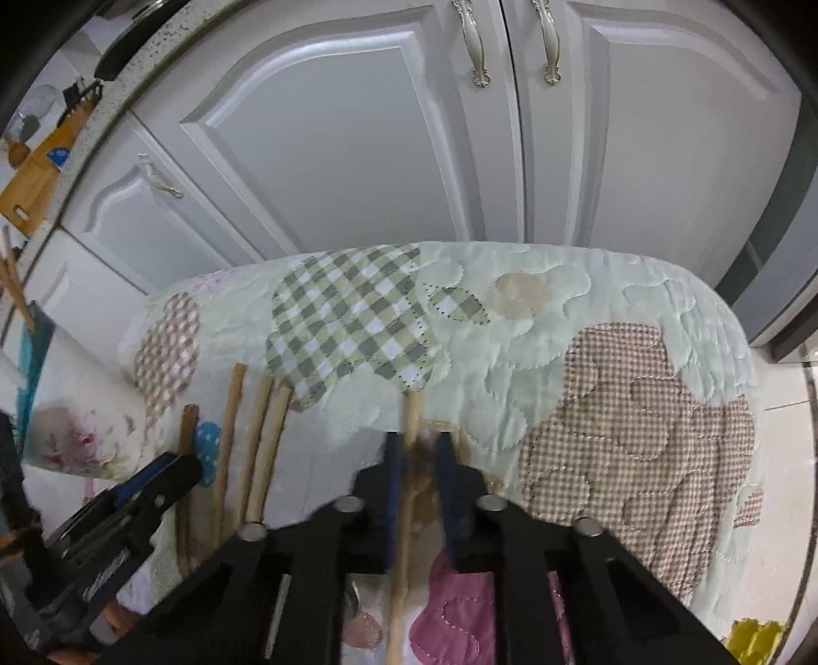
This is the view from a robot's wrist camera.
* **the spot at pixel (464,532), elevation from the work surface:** 4.1 centimetres
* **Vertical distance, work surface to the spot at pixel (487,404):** 0.0 centimetres
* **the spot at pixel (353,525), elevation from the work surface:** 4.8 centimetres
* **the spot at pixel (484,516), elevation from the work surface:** 3.8 centimetres
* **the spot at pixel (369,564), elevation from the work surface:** 5.1 centimetres
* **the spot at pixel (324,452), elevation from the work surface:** 0.0 centimetres
